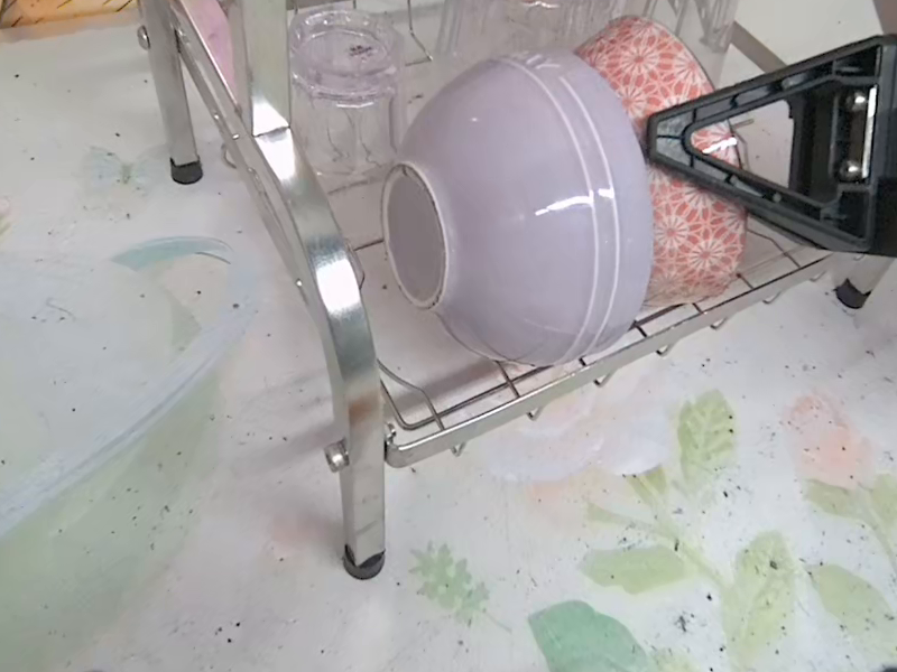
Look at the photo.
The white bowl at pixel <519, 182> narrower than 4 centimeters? no
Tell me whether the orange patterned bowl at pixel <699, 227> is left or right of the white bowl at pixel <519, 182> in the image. right
